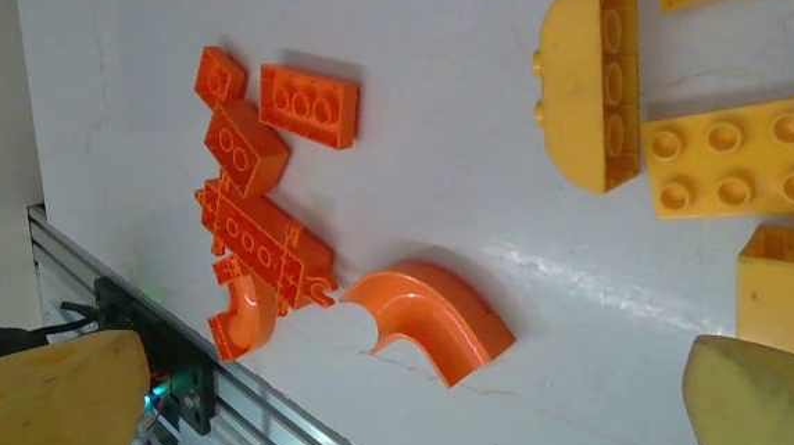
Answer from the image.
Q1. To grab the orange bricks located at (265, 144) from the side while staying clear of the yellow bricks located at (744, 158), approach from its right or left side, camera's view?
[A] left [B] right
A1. A

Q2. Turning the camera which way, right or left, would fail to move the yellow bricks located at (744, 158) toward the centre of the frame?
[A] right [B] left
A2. B

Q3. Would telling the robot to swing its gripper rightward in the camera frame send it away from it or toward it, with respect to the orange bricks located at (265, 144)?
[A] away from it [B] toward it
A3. A

